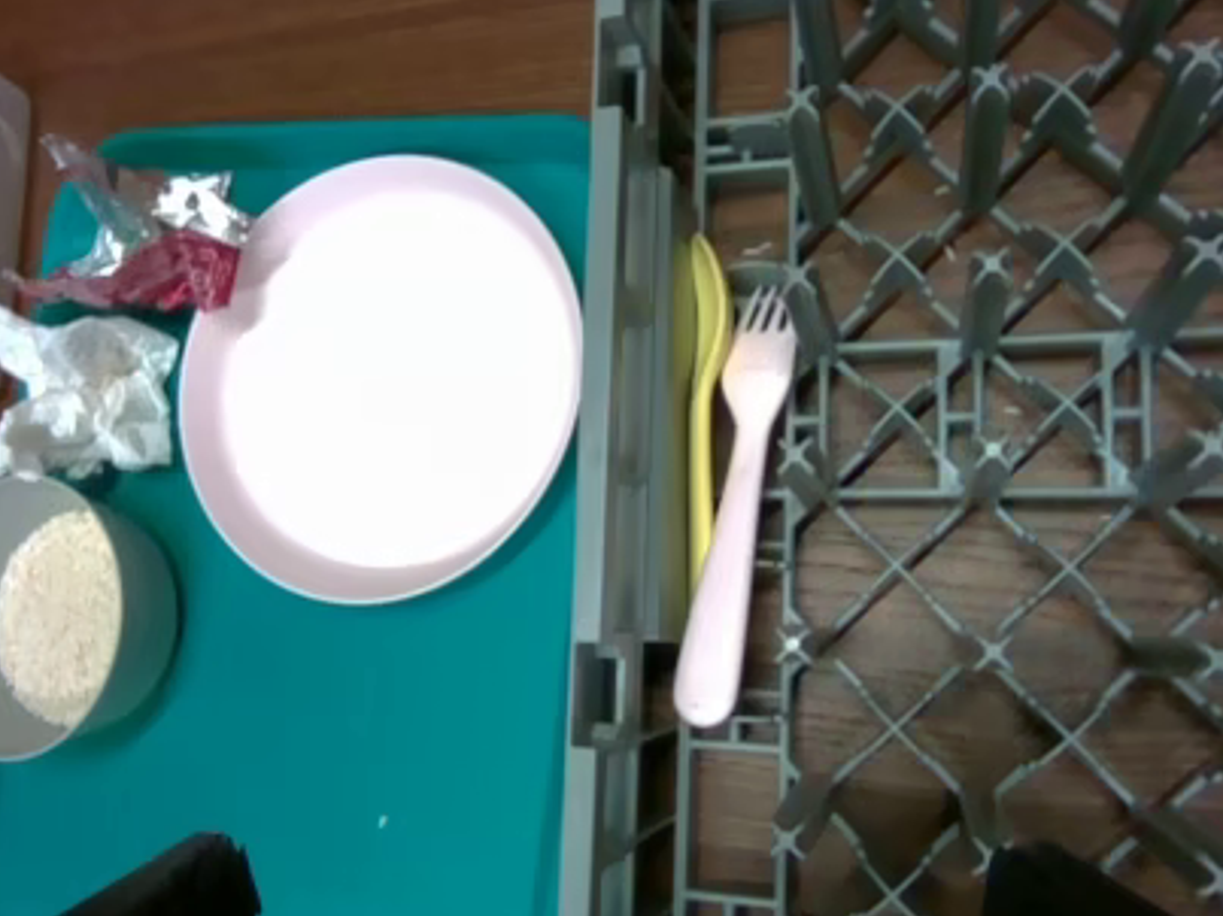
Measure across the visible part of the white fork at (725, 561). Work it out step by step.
Real size ≈ 15.4 cm
Edge pixels: (698, 722), (772, 289)
Apparent size = √((772 - 698)² + (722 - 289)²) = 439 px
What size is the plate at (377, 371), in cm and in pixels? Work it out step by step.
Real size ≈ 18.8 cm
Edge pixels: (263, 575), (504, 190)
Apparent size = √((504 - 263)² + (575 - 190)²) = 454 px
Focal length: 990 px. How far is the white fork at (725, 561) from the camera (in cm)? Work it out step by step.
Distance from the camera = focal length × real size / apparent size = 990 × 15.4 / 439 = 34.7 cm
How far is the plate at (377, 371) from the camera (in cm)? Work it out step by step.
Distance from the camera = focal length × real size / apparent size = 990 × 18.8 / 454 = 41.0 cm
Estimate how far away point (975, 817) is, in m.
0.323
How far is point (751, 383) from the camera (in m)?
0.339
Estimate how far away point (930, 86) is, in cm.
34.5
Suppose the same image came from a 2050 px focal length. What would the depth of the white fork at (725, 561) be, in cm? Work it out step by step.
Distance from the camera = focal length × real size / apparent size = 2050 × 15.4 / 439 = 71.9 cm
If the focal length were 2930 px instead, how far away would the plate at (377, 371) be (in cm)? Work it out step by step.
Distance from the camera = focal length × real size / apparent size = 2930 × 18.8 / 454 = 121.3 cm
